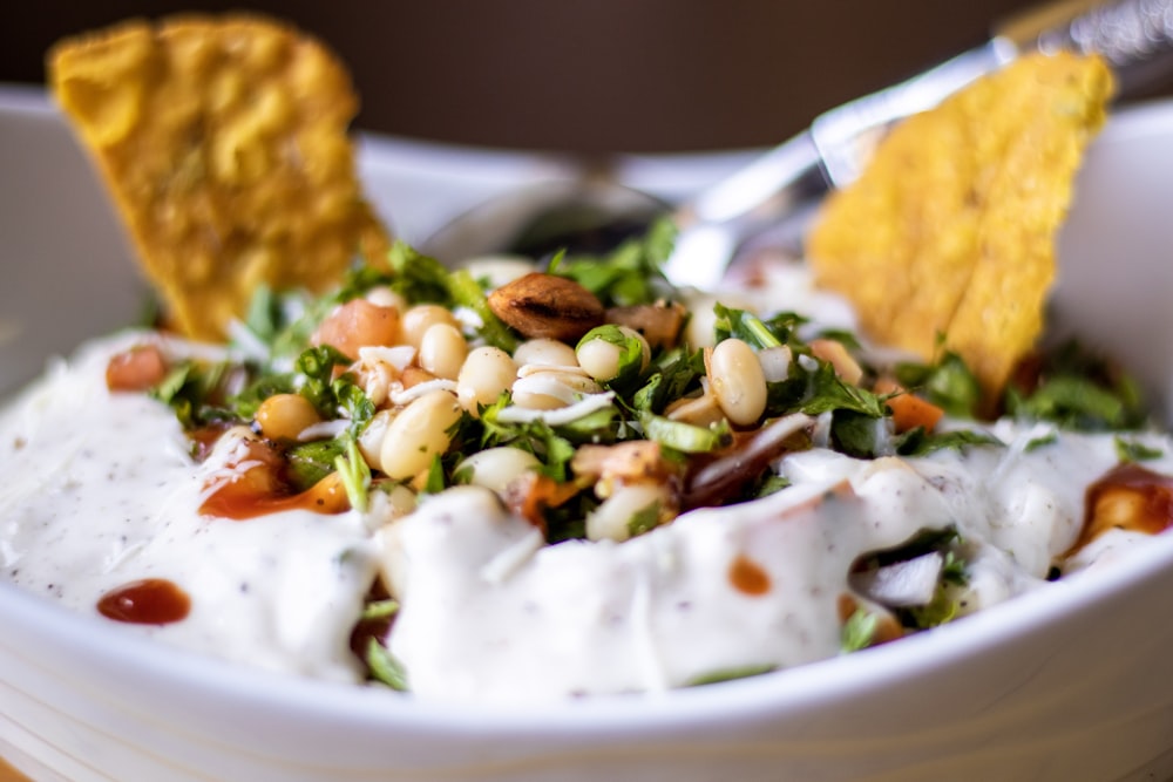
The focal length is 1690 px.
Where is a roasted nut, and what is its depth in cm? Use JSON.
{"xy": [547, 307], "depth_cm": 21.0}
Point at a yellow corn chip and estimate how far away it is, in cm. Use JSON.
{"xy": [965, 216], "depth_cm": 25.8}
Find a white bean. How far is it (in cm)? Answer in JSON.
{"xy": [419, 434], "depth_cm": 19.4}
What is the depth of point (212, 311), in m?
0.28
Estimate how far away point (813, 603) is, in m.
0.18
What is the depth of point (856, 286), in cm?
27.1
